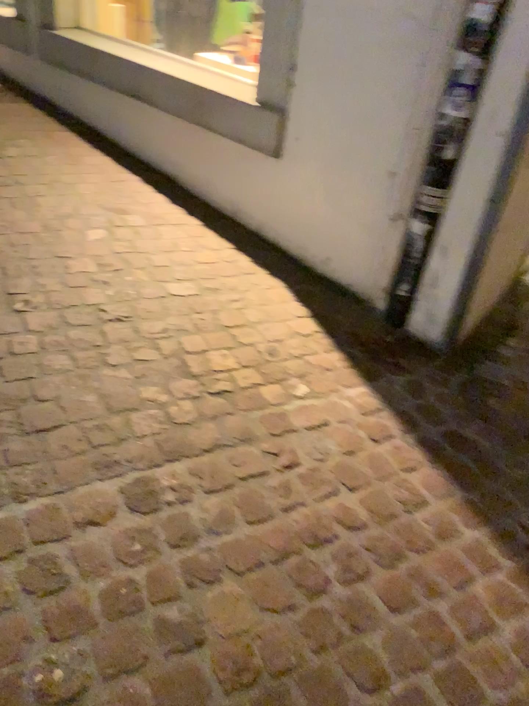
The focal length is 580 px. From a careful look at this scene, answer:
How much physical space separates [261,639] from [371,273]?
4.90 ft

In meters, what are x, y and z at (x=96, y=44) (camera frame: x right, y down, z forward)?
(-0.92, -1.66, 3.22)

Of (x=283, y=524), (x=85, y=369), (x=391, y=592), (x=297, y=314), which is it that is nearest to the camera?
(x=391, y=592)

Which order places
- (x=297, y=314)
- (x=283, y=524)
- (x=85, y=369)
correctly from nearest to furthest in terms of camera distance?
1. (x=283, y=524)
2. (x=85, y=369)
3. (x=297, y=314)

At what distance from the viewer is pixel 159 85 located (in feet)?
9.09

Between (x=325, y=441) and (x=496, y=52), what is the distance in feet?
4.20

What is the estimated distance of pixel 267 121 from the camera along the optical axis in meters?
2.41

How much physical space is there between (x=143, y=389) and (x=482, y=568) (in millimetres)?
1056

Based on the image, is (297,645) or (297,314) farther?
(297,314)

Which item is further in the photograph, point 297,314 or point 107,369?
point 297,314

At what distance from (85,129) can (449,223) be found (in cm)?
225

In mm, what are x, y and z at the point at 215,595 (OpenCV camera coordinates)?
(-107, 551, 1285)

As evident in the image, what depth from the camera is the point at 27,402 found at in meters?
1.63

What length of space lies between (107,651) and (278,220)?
6.11 feet

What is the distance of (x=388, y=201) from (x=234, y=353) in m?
0.81

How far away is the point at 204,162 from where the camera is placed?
9.09 ft

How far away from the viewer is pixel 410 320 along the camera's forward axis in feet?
7.49

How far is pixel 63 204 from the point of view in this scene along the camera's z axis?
2609 millimetres

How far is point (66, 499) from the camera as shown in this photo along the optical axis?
4.60 feet

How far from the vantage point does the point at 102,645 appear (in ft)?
3.80

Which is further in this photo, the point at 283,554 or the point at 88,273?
the point at 88,273

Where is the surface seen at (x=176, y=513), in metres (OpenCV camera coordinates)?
(-0.21, 0.41, 1.43)

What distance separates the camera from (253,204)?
2.64m
